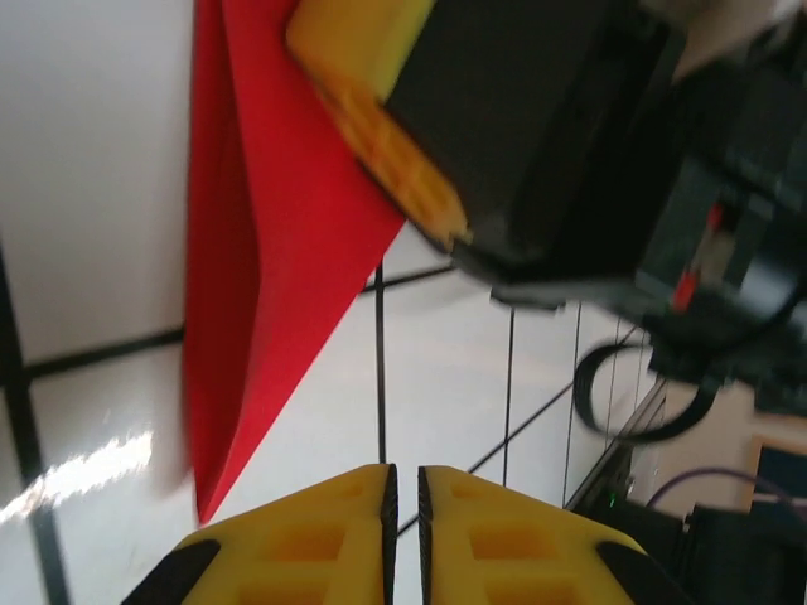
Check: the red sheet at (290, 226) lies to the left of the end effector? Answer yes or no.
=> Yes.
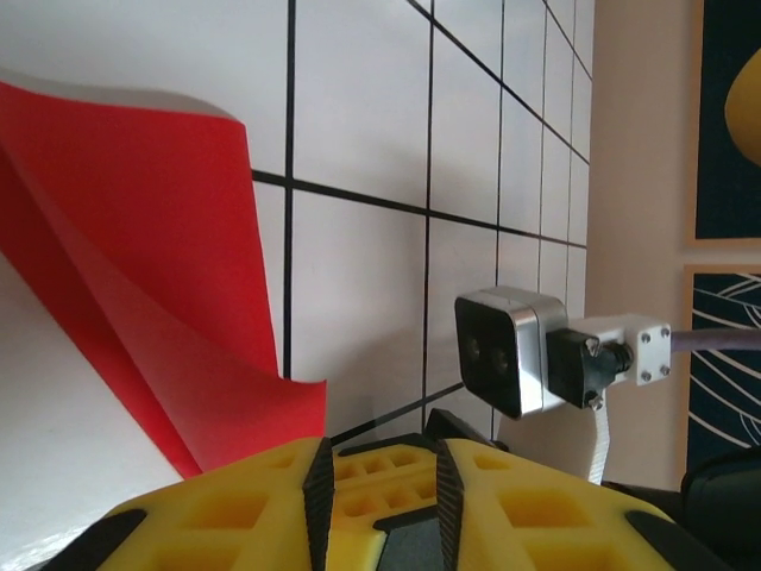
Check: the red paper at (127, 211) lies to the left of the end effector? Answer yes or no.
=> Yes.
